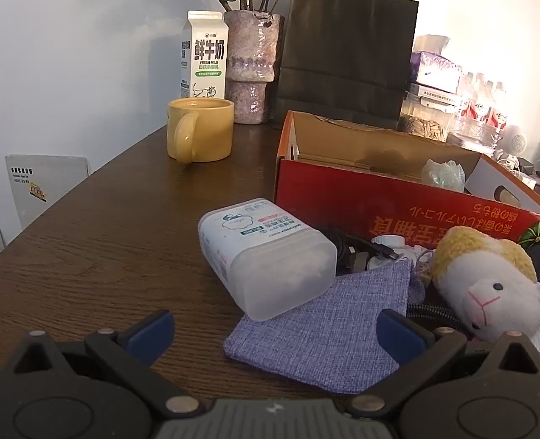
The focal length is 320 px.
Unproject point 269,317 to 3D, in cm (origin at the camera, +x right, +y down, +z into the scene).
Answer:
(0.0, 5.8, 18.4)

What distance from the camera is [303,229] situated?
0.201 m

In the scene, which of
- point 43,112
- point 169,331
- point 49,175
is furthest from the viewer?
point 49,175

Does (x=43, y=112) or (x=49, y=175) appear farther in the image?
(x=49, y=175)

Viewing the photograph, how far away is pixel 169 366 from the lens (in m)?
0.157

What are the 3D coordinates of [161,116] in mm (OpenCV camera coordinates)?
(-279, -266, 758)

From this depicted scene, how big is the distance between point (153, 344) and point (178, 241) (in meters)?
0.162

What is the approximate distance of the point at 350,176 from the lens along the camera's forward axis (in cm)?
24.6

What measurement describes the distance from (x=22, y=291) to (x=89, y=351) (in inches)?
6.79

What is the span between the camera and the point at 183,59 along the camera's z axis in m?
0.548

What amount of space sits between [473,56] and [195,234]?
2.529 ft

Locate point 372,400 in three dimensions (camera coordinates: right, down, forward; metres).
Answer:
(0.022, 0.039, 0.058)

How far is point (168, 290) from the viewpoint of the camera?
21.0cm

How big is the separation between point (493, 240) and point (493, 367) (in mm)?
175

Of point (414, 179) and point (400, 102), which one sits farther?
point (400, 102)

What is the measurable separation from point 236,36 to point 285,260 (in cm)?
52.8

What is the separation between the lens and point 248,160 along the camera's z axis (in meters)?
0.451

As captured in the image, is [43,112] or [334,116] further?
[43,112]

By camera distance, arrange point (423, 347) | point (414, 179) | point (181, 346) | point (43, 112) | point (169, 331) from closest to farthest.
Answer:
1. point (423, 347)
2. point (169, 331)
3. point (181, 346)
4. point (414, 179)
5. point (43, 112)

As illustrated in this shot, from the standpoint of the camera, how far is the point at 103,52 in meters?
0.679

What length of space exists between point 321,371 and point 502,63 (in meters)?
0.863

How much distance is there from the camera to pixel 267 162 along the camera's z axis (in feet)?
1.473

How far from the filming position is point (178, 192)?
342mm
